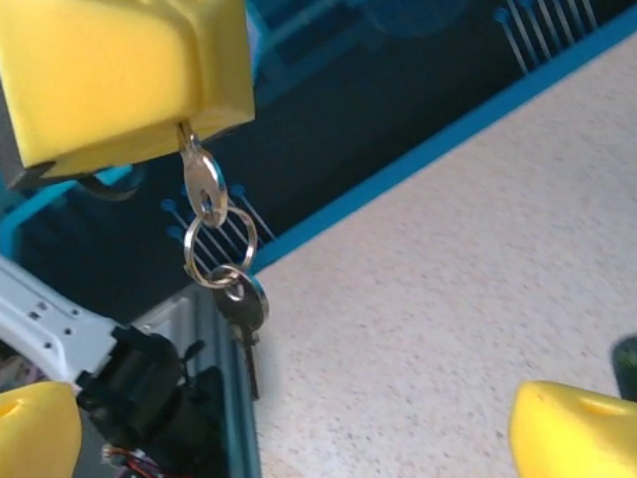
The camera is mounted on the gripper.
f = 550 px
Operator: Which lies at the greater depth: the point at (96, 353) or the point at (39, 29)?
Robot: the point at (96, 353)
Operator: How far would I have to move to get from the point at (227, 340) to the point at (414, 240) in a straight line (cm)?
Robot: 25.2cm
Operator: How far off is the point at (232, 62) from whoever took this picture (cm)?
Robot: 9.7cm
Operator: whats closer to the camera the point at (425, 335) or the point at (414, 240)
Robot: the point at (425, 335)
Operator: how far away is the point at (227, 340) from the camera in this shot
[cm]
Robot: 66.1cm
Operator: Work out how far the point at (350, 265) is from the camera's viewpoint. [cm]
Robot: 64.7cm
